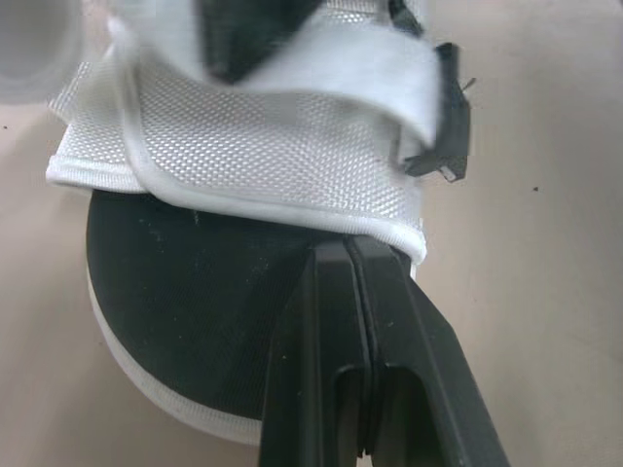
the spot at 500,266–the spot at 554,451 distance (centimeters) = 4.9
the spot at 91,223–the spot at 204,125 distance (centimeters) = 4.1
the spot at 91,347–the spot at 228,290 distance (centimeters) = 4.3
